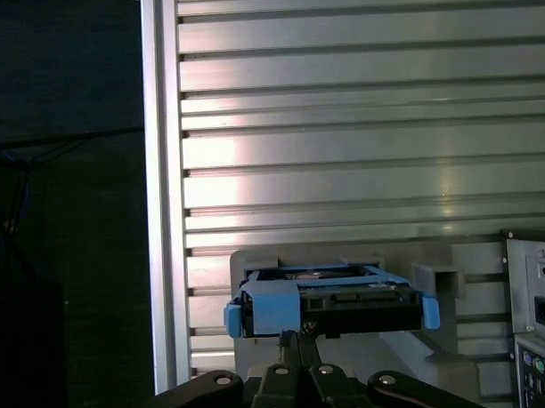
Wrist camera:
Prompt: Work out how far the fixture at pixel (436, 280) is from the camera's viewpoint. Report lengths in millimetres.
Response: Looks like 324 mm.

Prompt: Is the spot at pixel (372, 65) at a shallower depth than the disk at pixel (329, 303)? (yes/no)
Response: No.

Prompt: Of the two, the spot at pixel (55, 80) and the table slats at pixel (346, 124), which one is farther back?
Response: I think the spot at pixel (55, 80).

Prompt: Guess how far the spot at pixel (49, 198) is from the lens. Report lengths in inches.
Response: Approximately 46.1 in.

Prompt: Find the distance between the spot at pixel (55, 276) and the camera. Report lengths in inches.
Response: Approximately 45.5 in.

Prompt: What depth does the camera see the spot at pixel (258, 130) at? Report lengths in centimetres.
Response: Roughly 35.5 cm from the viewpoint.

